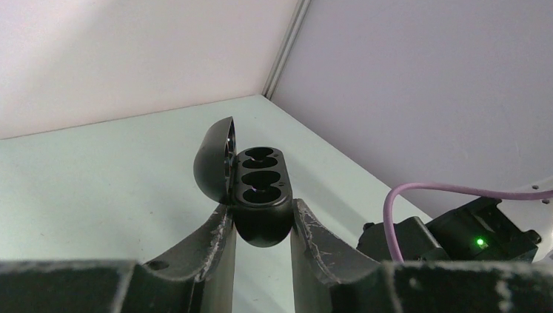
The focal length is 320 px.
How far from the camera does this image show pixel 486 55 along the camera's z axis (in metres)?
0.729

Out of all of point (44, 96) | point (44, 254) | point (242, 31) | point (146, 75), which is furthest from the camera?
point (242, 31)

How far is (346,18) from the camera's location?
88.4 centimetres

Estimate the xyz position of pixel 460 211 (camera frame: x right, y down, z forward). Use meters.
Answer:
(0.189, 0.057, 0.329)

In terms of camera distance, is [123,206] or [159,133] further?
[159,133]

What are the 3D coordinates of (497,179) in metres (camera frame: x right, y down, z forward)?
(0.537, 0.056, 0.776)

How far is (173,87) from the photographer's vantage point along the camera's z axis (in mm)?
741

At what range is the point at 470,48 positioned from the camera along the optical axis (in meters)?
0.742

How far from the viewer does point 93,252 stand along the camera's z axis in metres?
0.415

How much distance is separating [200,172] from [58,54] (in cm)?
53.4

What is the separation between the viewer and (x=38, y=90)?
0.515 m

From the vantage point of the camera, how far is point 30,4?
1.461 feet

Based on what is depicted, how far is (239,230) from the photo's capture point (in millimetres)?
123

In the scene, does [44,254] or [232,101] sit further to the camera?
[232,101]

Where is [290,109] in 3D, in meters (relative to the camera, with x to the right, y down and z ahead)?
(0.046, -0.154, 1.063)

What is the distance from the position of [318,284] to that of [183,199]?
0.517m

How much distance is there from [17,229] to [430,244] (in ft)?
1.590

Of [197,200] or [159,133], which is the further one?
[159,133]

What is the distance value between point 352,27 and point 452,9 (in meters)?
0.242

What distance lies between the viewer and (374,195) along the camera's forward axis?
0.812m

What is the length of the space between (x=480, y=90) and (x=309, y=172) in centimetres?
44.0

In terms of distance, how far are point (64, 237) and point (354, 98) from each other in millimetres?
775

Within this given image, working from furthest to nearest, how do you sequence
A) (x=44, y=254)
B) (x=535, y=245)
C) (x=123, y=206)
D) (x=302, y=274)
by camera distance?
(x=123, y=206) → (x=44, y=254) → (x=535, y=245) → (x=302, y=274)
